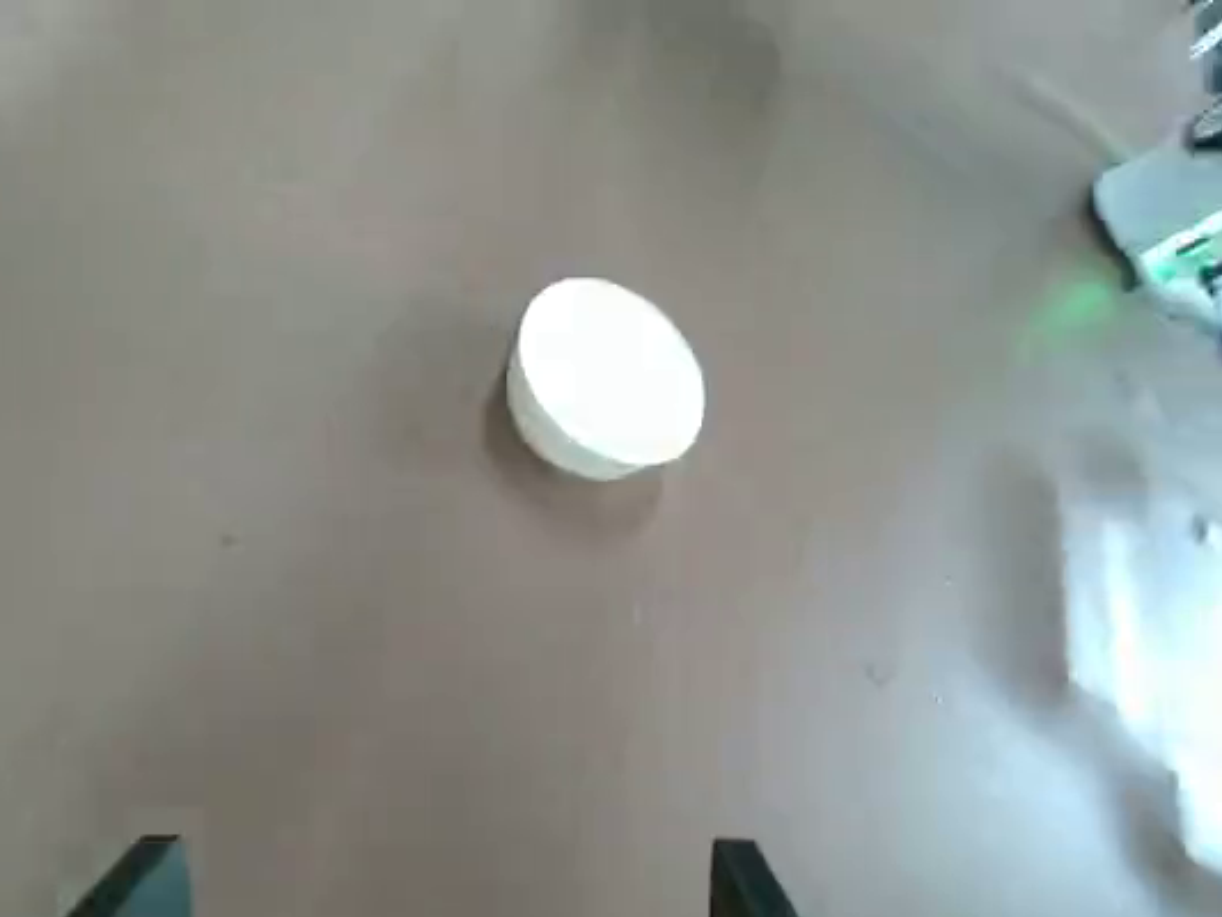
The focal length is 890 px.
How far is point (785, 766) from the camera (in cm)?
50.8
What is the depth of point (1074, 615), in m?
0.67
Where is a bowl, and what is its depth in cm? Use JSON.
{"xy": [608, 379], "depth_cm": 51.1}
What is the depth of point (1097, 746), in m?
0.63
